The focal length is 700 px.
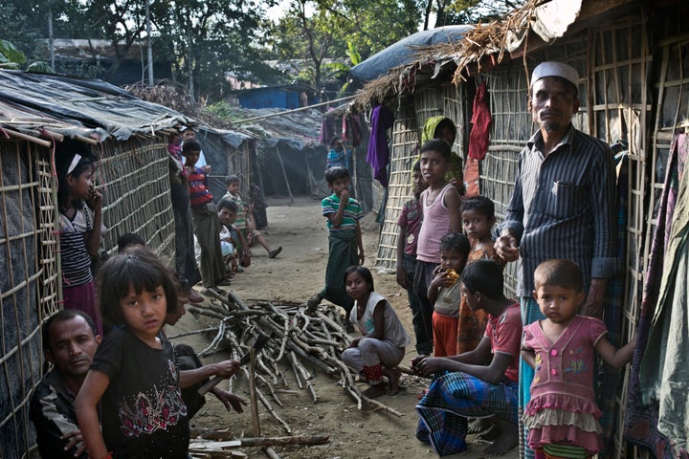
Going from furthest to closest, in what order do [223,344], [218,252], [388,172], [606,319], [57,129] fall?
[388,172] → [218,252] → [223,344] → [57,129] → [606,319]

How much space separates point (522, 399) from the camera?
3387mm

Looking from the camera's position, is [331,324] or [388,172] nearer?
[331,324]

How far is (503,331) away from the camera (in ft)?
12.5

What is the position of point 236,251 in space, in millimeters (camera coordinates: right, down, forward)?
(-1674, 350, 10820)

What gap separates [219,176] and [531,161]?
14.0 m

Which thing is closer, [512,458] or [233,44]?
[512,458]

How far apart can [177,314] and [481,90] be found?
4.29 metres

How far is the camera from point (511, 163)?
6285 millimetres

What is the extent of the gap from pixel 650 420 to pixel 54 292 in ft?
10.8

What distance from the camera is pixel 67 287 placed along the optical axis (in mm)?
4602

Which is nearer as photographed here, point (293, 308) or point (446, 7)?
point (293, 308)

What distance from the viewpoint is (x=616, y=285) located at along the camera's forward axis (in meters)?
3.25

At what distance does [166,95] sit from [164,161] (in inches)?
323

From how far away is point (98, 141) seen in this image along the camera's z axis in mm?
4430

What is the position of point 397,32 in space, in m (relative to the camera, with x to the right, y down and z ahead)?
(1.74, -6.46, 22.84)

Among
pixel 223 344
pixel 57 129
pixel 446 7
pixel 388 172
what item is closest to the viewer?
pixel 57 129

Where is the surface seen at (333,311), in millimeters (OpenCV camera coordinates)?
(-119, 888, 7555)

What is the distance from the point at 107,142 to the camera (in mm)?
6320

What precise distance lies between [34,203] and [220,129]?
47.2ft

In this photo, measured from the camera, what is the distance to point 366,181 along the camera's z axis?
63.1 ft

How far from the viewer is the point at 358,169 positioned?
782 inches

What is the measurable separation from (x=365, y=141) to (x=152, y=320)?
56.5ft
